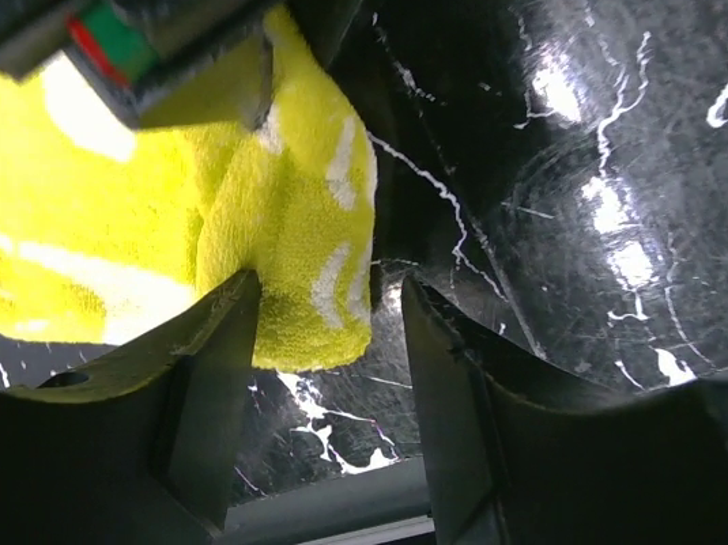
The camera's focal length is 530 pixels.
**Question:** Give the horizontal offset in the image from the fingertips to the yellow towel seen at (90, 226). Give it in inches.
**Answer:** left 2.9 in

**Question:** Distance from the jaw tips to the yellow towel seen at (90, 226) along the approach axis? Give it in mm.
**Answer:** 21 mm

